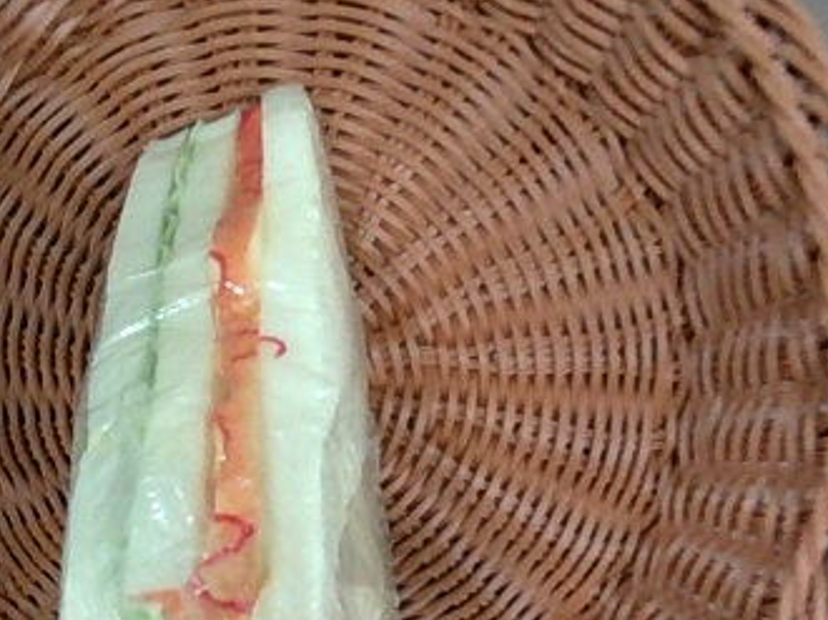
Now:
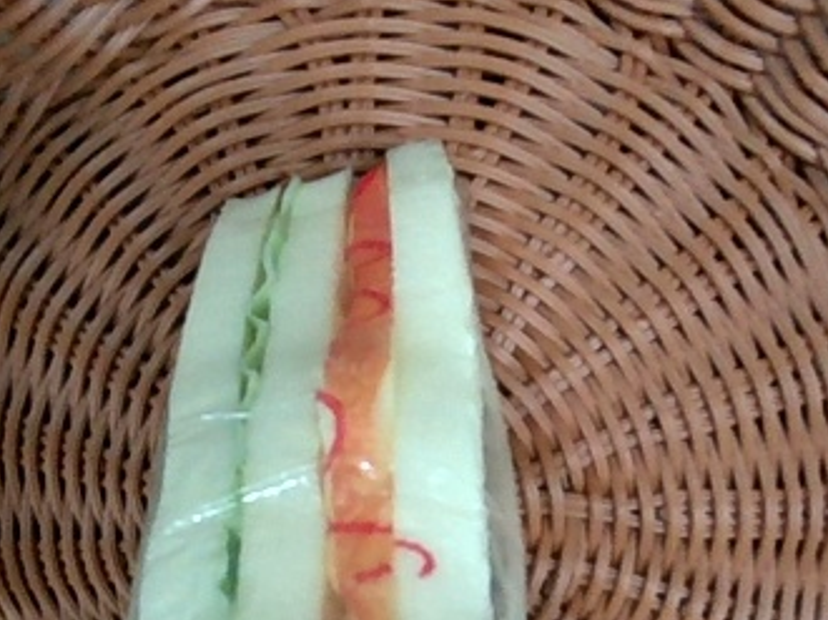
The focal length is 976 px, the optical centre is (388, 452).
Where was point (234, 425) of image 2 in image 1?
[151, 279]
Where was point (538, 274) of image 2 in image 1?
[387, 181]
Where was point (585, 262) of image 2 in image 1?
[422, 170]
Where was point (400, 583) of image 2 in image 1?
[262, 361]
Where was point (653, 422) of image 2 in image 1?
[481, 288]
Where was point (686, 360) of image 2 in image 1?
[503, 239]
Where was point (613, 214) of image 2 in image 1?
[440, 133]
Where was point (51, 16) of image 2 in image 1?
[10, 12]
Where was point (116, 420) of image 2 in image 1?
[78, 321]
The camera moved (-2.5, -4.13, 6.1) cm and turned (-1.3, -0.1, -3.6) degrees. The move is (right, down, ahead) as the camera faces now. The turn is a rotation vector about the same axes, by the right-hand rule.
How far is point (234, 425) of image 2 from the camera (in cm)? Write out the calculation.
In image 1: (151, 279)
Lens distortion: small
Corrected for the turn = (151, 279) rotated by (1.3, 0.1, 3.6) degrees = (164, 242)
Disparity in y = 242 - 425 = -183 px
Pixels from centre = 242 - 452 = -210 px
Depth = (focal length × move down - pixels from centre × move ahead) / disparity = (976 × (-4.13) - (-210) × 6.1) / (-183) = (-4030.88 - (-1281)) / (-183) = -2749.88 / (-183) = 15.0 cm
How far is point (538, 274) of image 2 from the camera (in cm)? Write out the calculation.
In image 1: (387, 181)
Lens distortion: small
Corrected for the turn = (387, 181) rotated by (1.3, 0.1, 3.6) degrees = (407, 158)
Disparity in x = 407 - 538 = -131 px
Pixels from centre = 407 - 388 = 19 px
Depth = (focal length × move right - pixels from centre × move ahead) / disparity = (976 × (-2.5) - 19 × 6.1) / (-131) = (-2440 - 115.9) / (-131) = -2555.9 / (-131) = 19.5 cm
